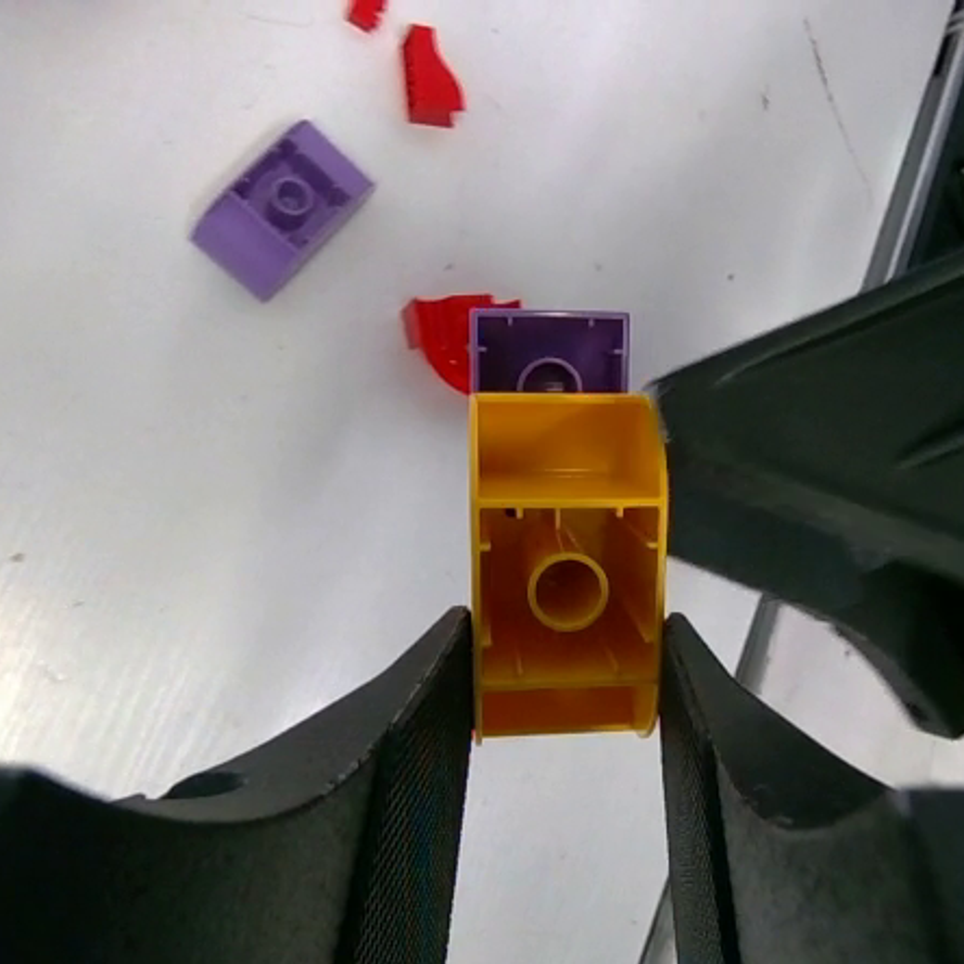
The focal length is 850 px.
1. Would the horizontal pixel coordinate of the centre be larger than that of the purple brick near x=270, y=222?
Yes.
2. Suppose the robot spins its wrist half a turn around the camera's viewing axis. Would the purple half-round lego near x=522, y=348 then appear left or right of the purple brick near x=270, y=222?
Left.
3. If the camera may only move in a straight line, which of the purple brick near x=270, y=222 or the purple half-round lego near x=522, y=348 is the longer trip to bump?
The purple brick.
